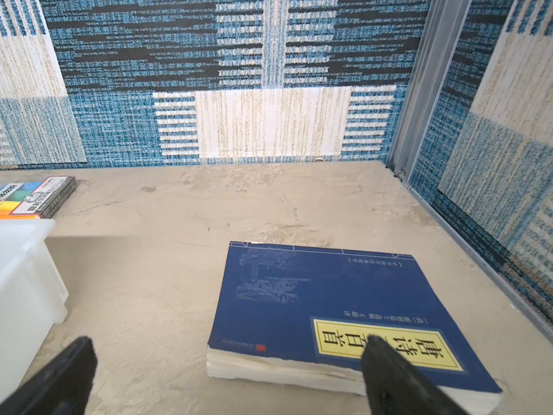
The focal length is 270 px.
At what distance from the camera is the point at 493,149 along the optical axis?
1.236ft

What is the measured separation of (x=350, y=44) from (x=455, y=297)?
0.34 m

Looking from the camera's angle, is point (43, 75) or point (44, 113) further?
point (44, 113)

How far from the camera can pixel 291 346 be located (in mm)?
204

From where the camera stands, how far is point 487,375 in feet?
0.68

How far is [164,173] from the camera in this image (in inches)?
16.63

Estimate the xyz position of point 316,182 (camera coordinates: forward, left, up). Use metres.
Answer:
(0.431, -0.056, 0.035)

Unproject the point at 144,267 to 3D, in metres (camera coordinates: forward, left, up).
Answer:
(0.269, 0.138, -0.058)

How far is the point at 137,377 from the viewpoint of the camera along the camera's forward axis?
7.54 inches

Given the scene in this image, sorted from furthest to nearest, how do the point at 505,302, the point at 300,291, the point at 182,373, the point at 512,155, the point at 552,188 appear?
1. the point at 512,155
2. the point at 552,188
3. the point at 505,302
4. the point at 300,291
5. the point at 182,373

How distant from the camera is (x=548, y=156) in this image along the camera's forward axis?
12.63 inches

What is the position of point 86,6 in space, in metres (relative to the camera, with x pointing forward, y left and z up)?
(0.346, 0.271, 0.271)

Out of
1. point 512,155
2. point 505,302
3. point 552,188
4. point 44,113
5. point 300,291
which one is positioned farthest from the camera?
point 44,113

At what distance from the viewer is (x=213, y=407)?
7.32 inches

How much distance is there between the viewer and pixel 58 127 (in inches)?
16.48

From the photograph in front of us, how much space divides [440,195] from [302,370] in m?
0.38

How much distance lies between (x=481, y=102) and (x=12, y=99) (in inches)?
27.14

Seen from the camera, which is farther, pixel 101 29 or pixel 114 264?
pixel 101 29

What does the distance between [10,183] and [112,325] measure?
30.1cm

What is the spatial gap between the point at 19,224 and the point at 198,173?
26.1 centimetres

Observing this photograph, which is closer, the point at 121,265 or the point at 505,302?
the point at 121,265

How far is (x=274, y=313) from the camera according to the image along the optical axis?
0.753 ft

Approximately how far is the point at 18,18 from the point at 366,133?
1.881 ft
